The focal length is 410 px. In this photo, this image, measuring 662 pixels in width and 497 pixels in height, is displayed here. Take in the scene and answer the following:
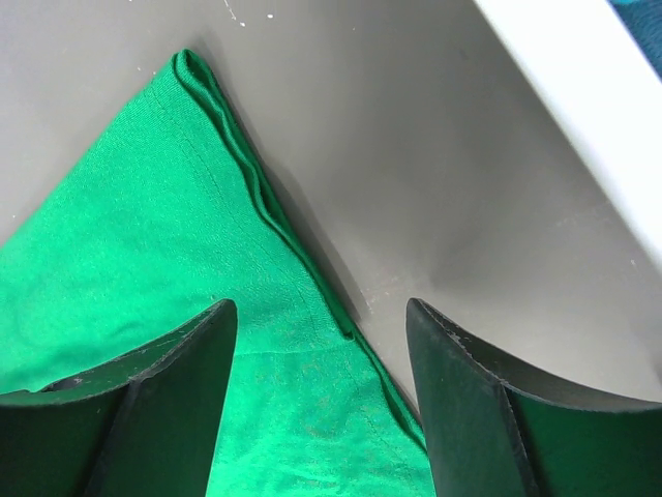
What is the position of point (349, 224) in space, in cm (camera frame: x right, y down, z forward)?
(0.7, -1.1, 16.1)

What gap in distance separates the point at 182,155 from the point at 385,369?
0.130 metres

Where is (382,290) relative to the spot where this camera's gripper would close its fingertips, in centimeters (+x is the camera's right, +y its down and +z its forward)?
(2.5, -0.4, 1.8)

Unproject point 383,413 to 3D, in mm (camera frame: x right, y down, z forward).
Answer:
(24, 75, 187)

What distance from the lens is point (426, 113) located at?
13.4 cm

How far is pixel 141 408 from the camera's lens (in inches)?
2.81

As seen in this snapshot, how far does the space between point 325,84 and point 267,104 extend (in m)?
0.026

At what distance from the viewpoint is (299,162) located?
0.525ft

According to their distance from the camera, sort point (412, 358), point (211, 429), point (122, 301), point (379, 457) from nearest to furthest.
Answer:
point (211, 429), point (412, 358), point (379, 457), point (122, 301)

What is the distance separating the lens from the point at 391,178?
0.147m

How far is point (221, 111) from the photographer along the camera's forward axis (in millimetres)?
159

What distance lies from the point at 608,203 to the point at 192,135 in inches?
6.07

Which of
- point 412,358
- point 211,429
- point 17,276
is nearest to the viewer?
point 211,429

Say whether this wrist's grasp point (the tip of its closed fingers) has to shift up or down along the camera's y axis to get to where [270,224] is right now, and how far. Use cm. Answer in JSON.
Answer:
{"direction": "up", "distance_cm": 3.2}

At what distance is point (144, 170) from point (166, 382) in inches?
5.40

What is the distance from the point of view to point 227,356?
0.433 ft

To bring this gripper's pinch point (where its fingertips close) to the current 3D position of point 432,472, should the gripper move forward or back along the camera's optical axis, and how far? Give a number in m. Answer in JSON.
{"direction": "back", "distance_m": 0.035}

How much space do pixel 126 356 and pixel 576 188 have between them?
13.4 cm

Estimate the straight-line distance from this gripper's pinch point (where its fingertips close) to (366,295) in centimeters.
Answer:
2.9

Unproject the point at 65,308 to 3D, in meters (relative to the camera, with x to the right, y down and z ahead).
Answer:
(-0.174, 0.037, 0.262)

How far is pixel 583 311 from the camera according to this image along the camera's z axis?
13.7cm

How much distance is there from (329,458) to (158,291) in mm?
129

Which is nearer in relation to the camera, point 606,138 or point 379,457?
point 606,138

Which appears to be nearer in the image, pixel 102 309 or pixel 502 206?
pixel 502 206

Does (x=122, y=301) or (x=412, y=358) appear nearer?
(x=412, y=358)

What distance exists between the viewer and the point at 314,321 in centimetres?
17.8

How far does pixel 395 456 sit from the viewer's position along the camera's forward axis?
0.641 feet
